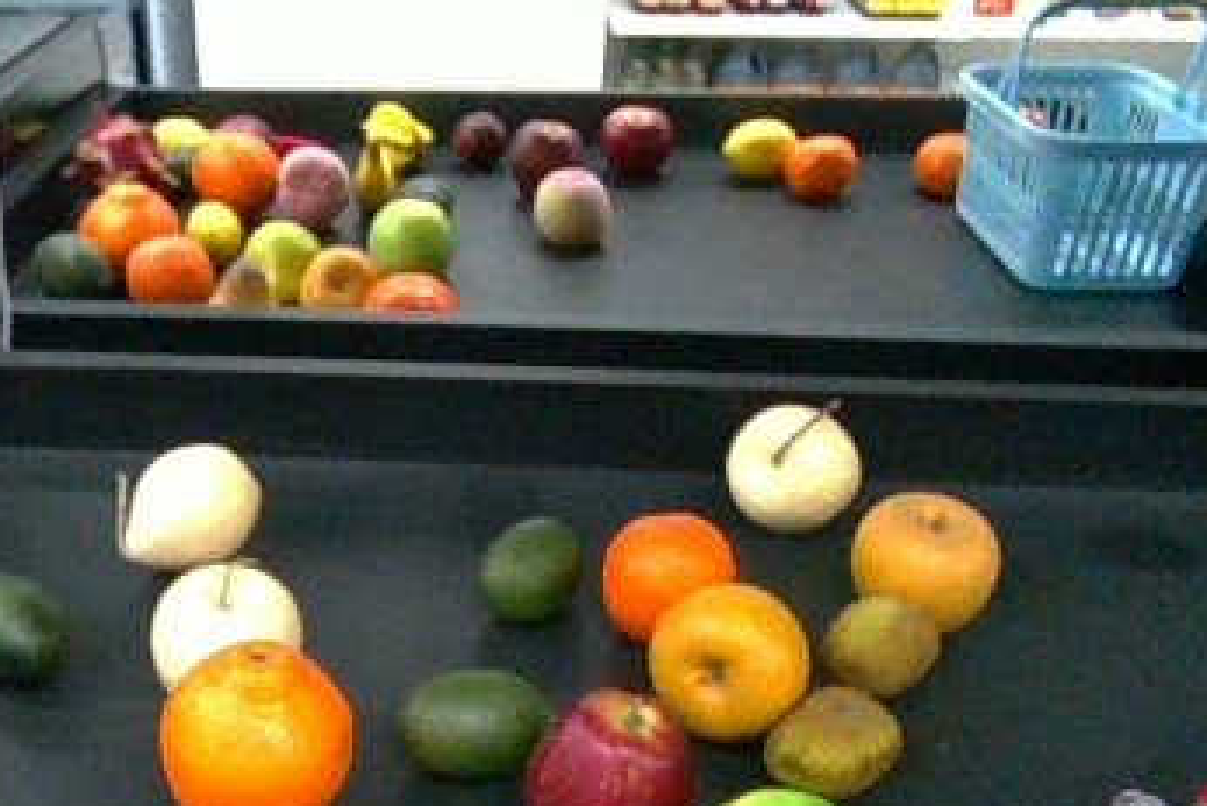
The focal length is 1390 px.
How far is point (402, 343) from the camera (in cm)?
113.6
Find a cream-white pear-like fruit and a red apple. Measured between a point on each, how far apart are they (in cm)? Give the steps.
Cream-white pear-like fruit: pixel (190, 504), depth ≈ 88.6 cm
Red apple: pixel (608, 772), depth ≈ 64.8 cm
Offset in the image plane ≈ 26.5 cm
Depth offset = 88.6 - 64.8 = 23.8 cm
Straight-line distance = sqrt(offset in the image plane^2 + depth offset^2) = sqrt(26.5^2 + 23.8^2) = 35.6 cm
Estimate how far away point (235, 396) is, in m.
1.041
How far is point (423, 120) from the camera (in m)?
1.891
